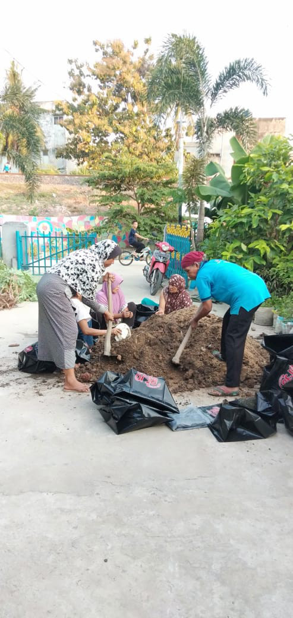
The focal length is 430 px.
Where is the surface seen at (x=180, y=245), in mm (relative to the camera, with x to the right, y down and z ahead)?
(840, -1557, 10586)

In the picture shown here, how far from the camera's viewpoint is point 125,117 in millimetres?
30094

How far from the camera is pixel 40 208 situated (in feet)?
87.8

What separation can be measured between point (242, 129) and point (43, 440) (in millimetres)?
10488

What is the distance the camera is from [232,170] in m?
8.85

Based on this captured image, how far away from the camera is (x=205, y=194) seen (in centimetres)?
902

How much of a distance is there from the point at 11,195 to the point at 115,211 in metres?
11.5

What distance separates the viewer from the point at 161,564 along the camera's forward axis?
214 cm

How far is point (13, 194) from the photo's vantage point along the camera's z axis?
2820cm

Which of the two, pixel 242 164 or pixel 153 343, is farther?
pixel 242 164

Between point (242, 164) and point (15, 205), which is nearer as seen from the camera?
point (242, 164)

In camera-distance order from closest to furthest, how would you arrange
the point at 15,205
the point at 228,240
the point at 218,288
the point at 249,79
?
the point at 218,288, the point at 228,240, the point at 249,79, the point at 15,205

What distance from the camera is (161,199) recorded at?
1933cm

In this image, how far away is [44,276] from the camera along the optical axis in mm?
4023

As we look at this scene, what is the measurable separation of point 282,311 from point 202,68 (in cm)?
758

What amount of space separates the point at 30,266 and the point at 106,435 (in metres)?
8.83

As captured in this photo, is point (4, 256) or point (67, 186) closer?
point (4, 256)

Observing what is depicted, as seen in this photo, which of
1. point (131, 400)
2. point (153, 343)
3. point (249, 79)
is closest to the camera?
point (131, 400)

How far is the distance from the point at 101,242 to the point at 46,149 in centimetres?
3792

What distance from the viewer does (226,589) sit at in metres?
2.01

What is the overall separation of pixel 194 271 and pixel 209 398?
1.22m

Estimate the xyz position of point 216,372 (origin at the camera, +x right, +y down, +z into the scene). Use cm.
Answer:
(73, 66, 453)

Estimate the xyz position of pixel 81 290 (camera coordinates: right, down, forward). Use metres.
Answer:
(-0.60, -0.17, 4.04)
